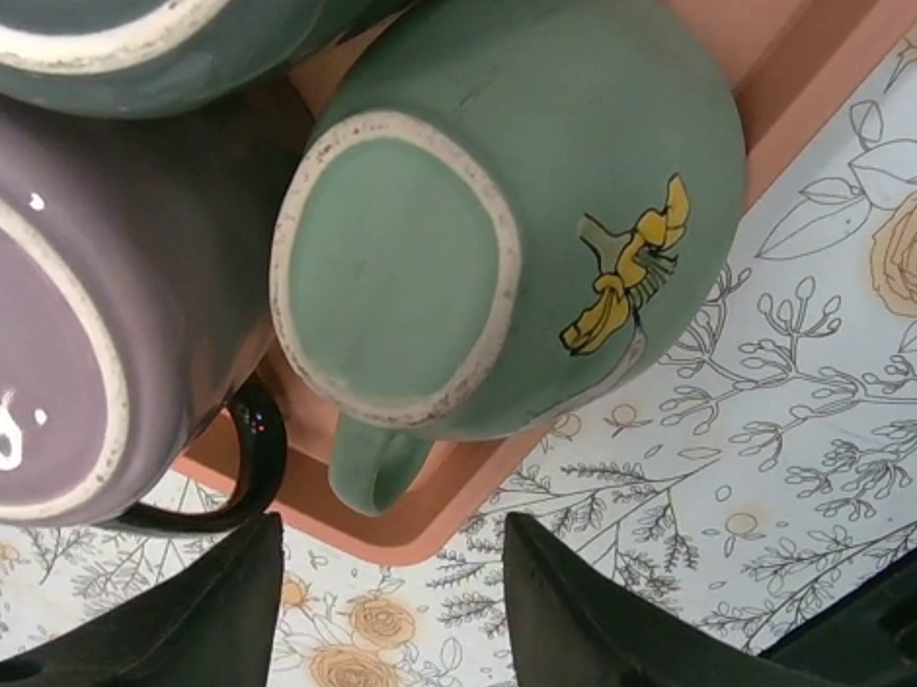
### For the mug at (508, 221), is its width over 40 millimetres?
yes

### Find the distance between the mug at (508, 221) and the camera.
105 millimetres, roughly.

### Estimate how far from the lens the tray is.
144 millimetres.

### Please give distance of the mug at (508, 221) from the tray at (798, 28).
Best guess: 86 millimetres.

